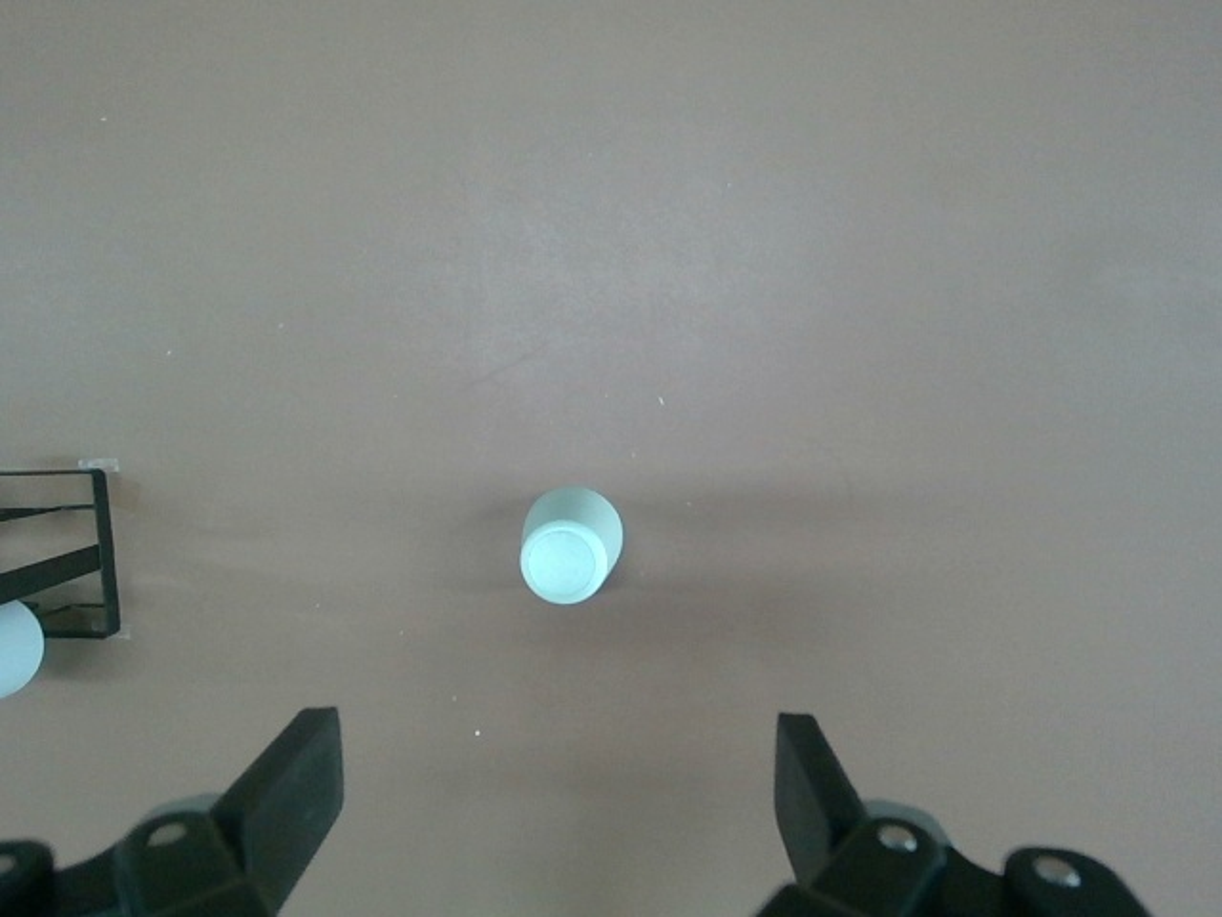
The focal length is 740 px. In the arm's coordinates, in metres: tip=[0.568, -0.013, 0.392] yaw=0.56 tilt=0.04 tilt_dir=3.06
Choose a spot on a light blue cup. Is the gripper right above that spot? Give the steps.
Light blue cup: pixel (575, 530)
Going straight down, the gripper lands at: (612, 491)
Gap right in the image ≈ -0.022 m
Gap up in the image ≈ -0.014 m
Image right, in the arm's axes = (cos(yaw), sin(yaw)) = (cos(0.56), sin(0.56)) = (0.847, 0.531)
Image up, in the arm's axes = (-sin(yaw), cos(yaw)) = (-0.531, 0.847)
Move = gap right × image right + gap up × image up = -0.022 × (0.847, 0.531) + (-0.014) × (-0.531, 0.847) = (-0.011, -0.024) m
Goal = tip + move = (0.568, -0.013) + (-0.011, -0.024) = (0.557, -0.037) m
Distance to move = √((-0.011)² + (-0.024)²) = 0.026 m
Lined up (within 0.02 m)? 0.026 ≥ 0.02, so no
